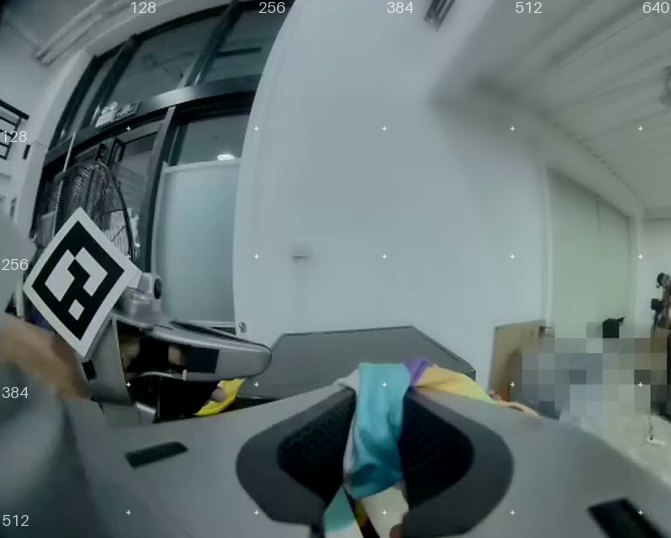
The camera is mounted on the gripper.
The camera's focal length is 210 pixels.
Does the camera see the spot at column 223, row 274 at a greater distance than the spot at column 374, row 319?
yes

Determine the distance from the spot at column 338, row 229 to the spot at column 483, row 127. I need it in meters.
approx. 1.48 m

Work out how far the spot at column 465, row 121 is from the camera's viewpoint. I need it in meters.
approx. 1.24 m

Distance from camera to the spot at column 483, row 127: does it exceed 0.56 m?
yes

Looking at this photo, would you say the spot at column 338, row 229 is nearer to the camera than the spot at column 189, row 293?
yes

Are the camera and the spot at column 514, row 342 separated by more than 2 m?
no

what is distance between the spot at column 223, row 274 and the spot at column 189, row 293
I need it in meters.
approx. 0.32 m

